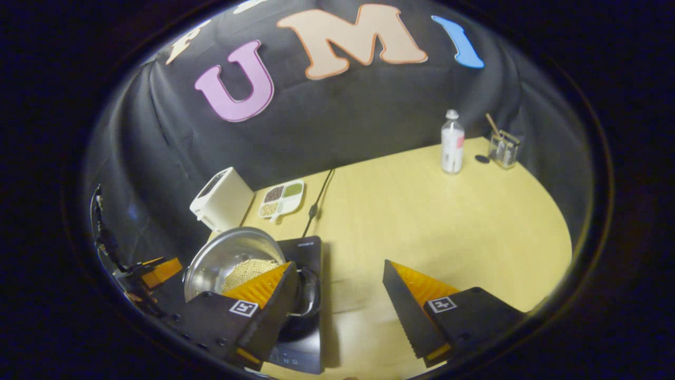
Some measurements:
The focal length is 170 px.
the cooktop @ (306, 248) depth (from camera) (centimetres): 30
nearer item, the pot @ (221, 258) vs the spot at (204, 199): pot @ (221, 258)
measured depth of the spot at (351, 92) (centimetres): 37
distant one of the spot at (392, 230), the spot at (408, 136): spot at (408, 136)
more distant of the spot at (389, 183) / the spot at (355, 232): spot at (389, 183)
